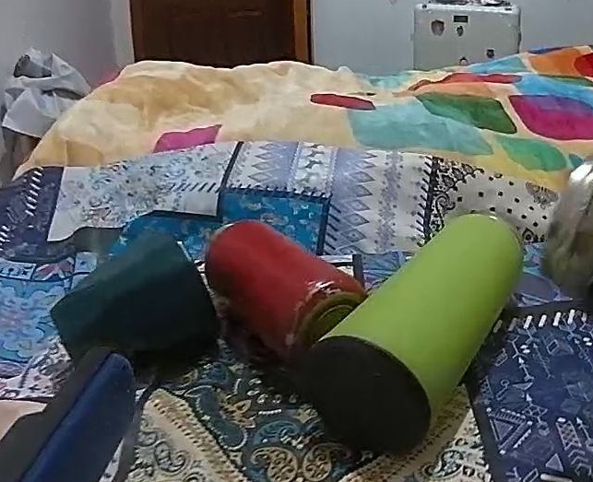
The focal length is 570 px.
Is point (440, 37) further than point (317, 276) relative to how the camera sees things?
Yes

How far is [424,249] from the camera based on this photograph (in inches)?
12.65

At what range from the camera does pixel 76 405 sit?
9.5cm

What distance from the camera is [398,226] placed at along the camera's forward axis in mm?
612

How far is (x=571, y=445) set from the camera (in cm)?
23.8

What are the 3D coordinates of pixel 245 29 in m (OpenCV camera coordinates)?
(-0.275, -1.063, 2.727)

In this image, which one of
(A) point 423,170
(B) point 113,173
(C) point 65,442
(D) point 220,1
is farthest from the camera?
(D) point 220,1

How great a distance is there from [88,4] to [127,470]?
2609mm

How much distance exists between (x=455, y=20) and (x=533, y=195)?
1320 mm

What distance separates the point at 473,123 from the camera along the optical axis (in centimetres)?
77.0

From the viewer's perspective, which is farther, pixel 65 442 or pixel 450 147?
pixel 450 147

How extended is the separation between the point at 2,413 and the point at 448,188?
1.693 ft

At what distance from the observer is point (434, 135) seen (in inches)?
27.03

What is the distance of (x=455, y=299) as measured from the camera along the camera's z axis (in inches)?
10.95

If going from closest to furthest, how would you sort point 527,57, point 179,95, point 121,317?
point 121,317 < point 179,95 < point 527,57

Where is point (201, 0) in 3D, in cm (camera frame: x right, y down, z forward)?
(-51.1, -120.8, 268.1)

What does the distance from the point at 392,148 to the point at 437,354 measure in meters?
0.454

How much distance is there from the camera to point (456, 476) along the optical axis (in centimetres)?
23.4

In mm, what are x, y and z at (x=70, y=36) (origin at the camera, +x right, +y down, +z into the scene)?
(-1013, -862, 2229)

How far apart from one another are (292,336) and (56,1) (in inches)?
90.64

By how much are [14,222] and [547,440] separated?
68.6 cm

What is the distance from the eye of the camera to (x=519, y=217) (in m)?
0.618

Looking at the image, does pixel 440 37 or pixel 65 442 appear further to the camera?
pixel 440 37
